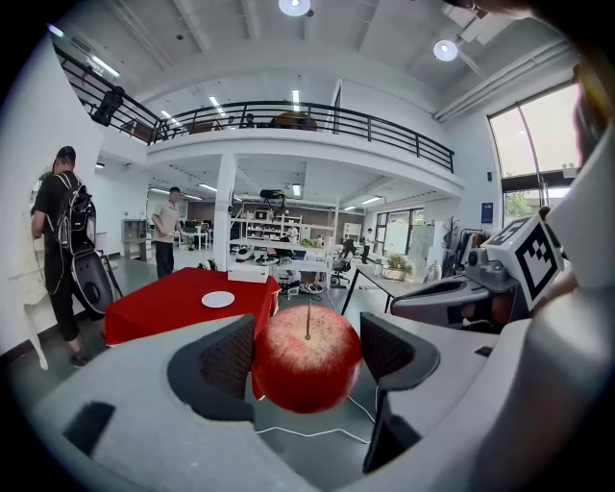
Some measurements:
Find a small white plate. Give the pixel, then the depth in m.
[217, 299], 0.6 m
